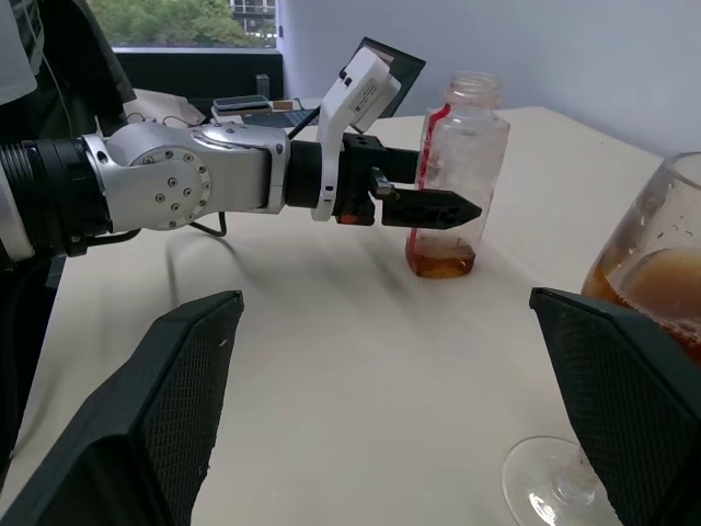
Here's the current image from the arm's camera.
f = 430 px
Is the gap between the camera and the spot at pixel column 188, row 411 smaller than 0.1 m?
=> yes
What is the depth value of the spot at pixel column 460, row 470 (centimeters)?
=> 23.2 cm.
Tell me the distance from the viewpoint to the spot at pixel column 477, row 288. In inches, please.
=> The camera is 14.2 in from the spot at pixel column 477, row 288.
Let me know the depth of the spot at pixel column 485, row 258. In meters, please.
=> About 0.397 m from the camera.
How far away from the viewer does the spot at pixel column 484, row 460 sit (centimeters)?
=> Around 23.7 cm.
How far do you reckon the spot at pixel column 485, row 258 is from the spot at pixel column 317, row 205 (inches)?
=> ~6.9 in
